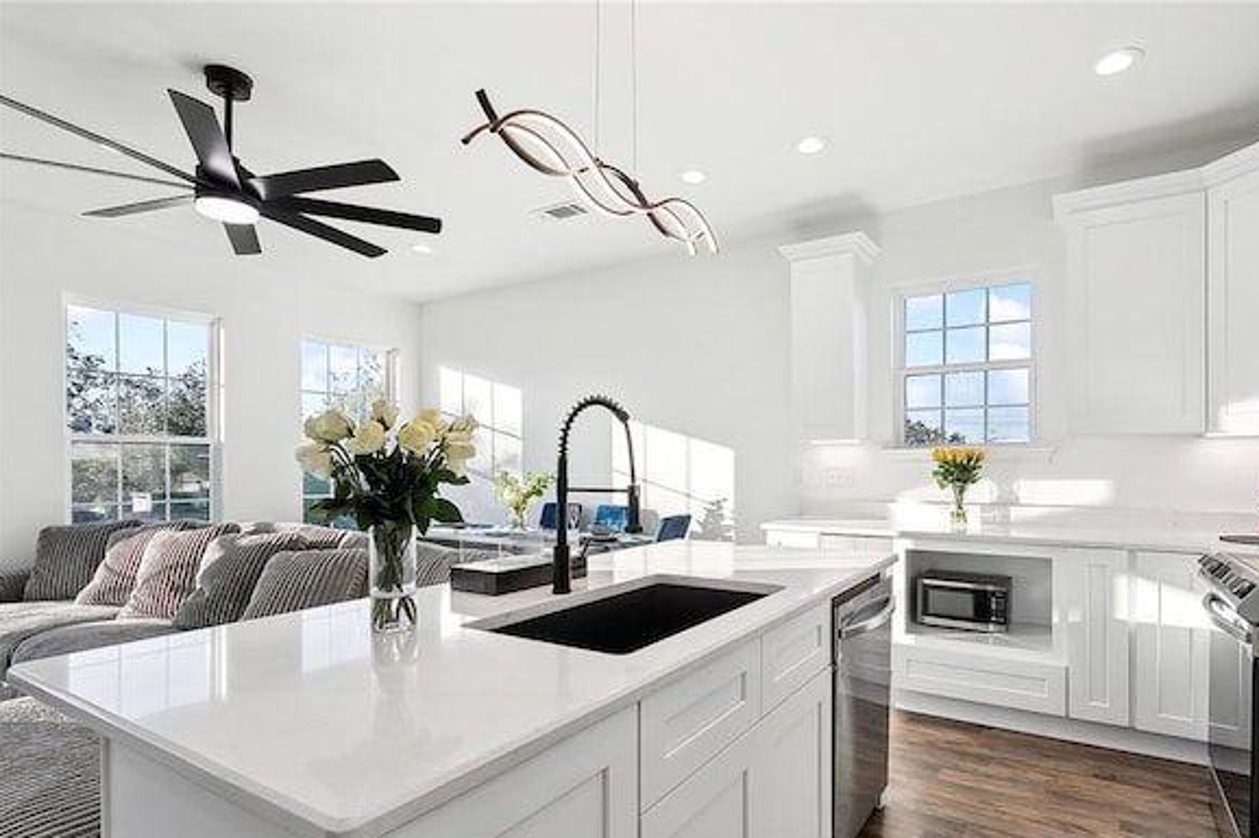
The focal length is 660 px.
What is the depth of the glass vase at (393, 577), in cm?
132.8
